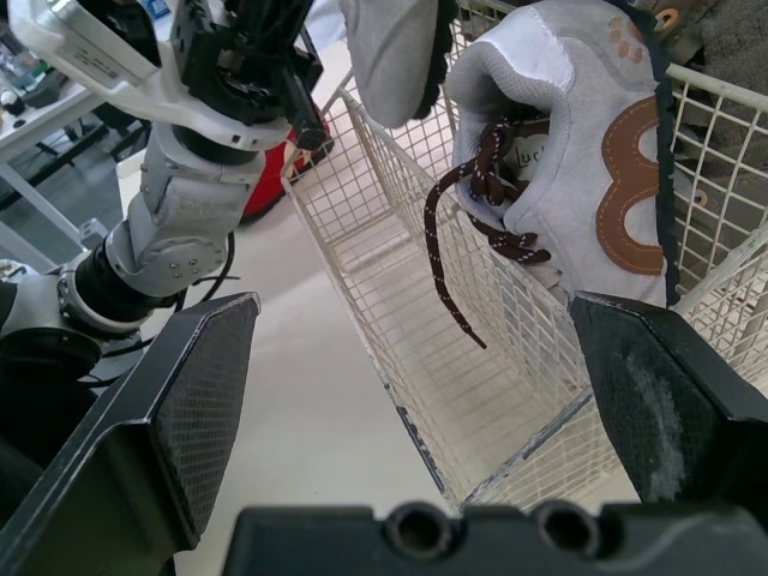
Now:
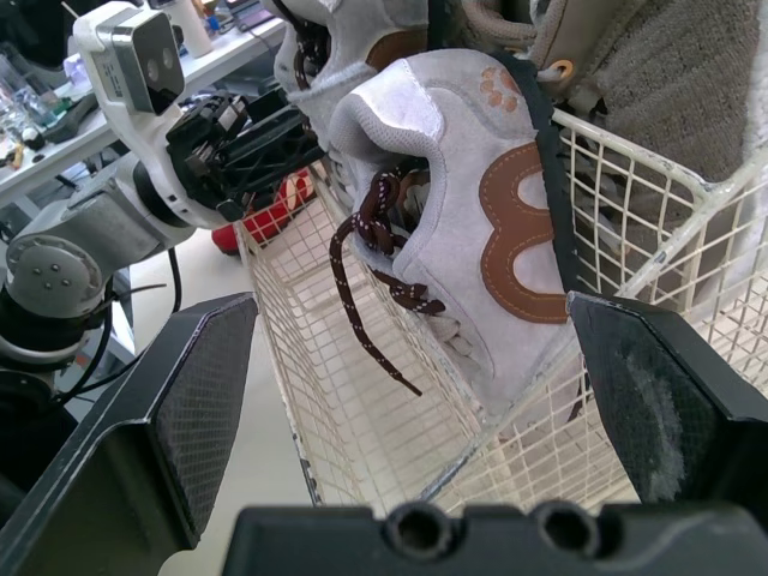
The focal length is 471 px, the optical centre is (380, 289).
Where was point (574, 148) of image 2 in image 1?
[684, 101]
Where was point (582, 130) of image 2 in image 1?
[699, 82]
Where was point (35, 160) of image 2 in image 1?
[16, 125]
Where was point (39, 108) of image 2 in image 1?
[16, 70]
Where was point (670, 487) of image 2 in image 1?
on the gripper
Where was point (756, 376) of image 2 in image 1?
out of view
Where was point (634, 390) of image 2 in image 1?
on the gripper
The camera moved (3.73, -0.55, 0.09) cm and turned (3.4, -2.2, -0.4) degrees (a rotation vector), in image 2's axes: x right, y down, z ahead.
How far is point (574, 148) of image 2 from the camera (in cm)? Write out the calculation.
Same point in image 1: (684, 101)
Lens distortion: small
Corrected for the turn = (684, 101) rotated by (-3.4, 2.2, 0.4) degrees = (704, 130)
Shift in x = 704 - 574 = 130 px
Pixels from centre = 704 - 380 = 324 px
Depth = (focal length * move right - pixels from centre * move ahead) / shift = (471 * 3.73 - 324 * 0.09) / 130 = (1756.83 - 29.16) / 130 = 1727.67 / 130 = 13.3 cm
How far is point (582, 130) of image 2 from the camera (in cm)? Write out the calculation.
Same point in image 1: (699, 82)
Lens distortion: small
Corrected for the turn = (699, 82) rotated by (-3.4, 2.2, 0.4) degrees = (719, 112)
Shift in x = 719 - 582 = 137 px
Pixels from centre = 719 - 380 = 339 px
Depth = (focal length * move right - pixels from centre * move ahead) / shift = (471 * 3.73 - 339 * 0.09) / 137 = (1756.83 - 30.51) / 137 = 1726.32 / 137 = 12.6 cm
